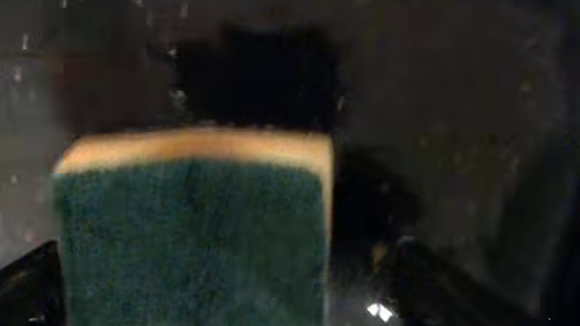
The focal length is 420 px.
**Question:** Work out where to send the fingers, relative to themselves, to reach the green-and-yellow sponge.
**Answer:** left: 0.3 inches, then up: 0.7 inches, then back: 0.4 inches

